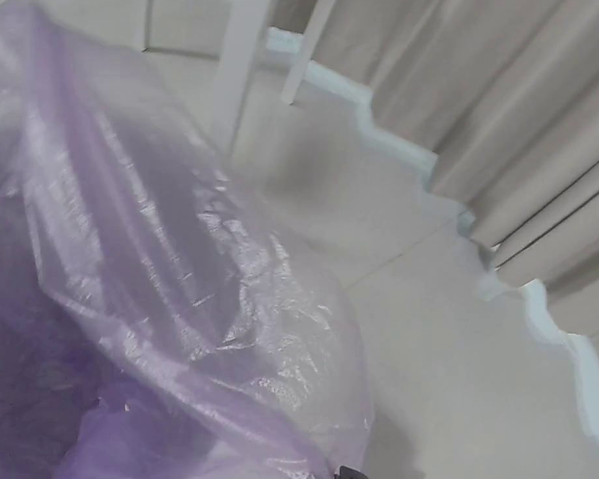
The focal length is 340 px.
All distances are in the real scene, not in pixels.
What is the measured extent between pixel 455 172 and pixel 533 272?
0.229m

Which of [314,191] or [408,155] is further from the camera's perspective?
[408,155]

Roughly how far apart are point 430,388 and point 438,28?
0.588m

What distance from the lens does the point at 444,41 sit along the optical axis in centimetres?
53.6

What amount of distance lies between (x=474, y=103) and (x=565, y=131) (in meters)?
0.215

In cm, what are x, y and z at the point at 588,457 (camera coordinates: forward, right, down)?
(40.5, 53.7, 38.3)

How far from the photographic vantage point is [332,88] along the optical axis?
77.8 centimetres

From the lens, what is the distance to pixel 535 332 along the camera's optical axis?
542 mm

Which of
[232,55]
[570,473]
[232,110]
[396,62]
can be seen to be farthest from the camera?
[396,62]

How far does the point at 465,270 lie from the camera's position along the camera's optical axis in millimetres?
566

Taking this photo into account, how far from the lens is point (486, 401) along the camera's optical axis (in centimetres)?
41.6

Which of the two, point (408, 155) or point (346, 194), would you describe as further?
point (408, 155)

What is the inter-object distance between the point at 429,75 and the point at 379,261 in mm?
376

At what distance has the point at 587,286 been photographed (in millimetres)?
463

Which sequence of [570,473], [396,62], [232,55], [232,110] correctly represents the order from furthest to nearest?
[396,62]
[570,473]
[232,110]
[232,55]

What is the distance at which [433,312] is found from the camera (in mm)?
483

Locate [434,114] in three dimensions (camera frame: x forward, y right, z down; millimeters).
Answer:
(646, 267, -261)

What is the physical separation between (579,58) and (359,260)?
1.523 feet

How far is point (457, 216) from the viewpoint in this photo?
2.140ft

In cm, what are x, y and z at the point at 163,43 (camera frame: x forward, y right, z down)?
(68.7, -30.1, -43.6)

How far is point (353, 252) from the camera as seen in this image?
0.501 m

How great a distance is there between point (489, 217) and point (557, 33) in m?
0.319

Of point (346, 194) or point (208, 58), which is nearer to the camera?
point (346, 194)
